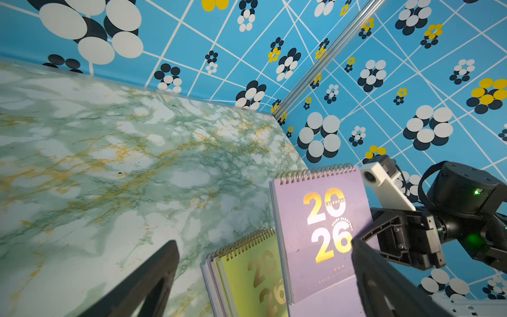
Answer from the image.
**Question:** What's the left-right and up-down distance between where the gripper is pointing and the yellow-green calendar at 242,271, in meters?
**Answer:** Left: 0.032 m, down: 0.202 m

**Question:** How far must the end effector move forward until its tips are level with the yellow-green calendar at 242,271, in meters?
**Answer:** Approx. 0.107 m

